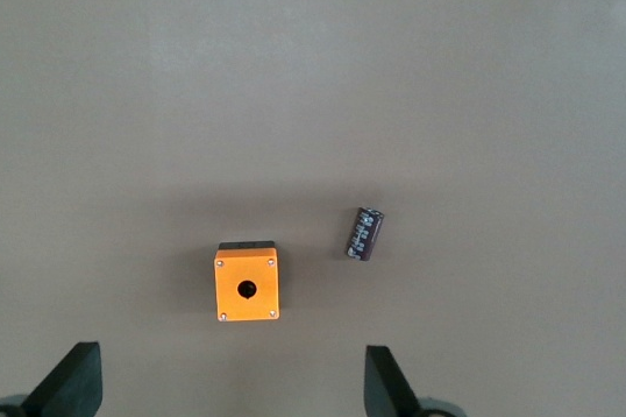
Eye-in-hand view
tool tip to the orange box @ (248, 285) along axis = 369 millimetres
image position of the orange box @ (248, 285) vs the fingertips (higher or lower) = higher
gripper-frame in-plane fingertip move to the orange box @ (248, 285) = left 8 millimetres and down 95 millimetres
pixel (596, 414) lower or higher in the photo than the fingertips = lower
